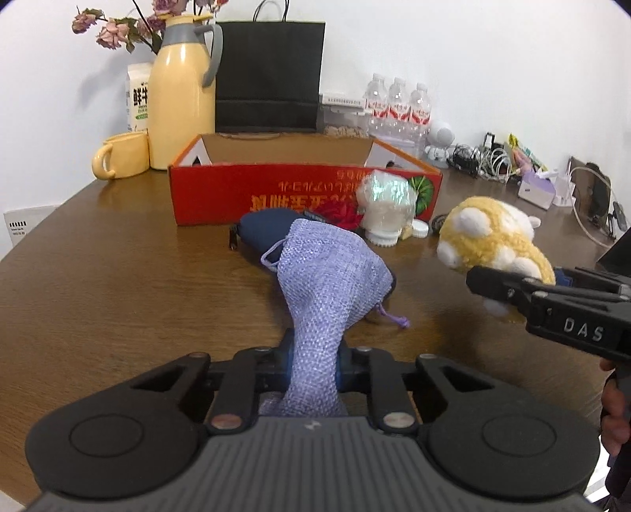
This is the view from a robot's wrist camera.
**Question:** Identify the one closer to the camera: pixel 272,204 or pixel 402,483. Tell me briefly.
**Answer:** Going with pixel 402,483.

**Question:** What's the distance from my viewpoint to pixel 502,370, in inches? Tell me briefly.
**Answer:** It's roughly 6.8 inches from the lens.

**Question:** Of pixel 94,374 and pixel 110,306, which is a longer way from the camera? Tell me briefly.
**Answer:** Pixel 110,306, I'd say.

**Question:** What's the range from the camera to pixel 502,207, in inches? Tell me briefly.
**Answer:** 7.1 inches or so.

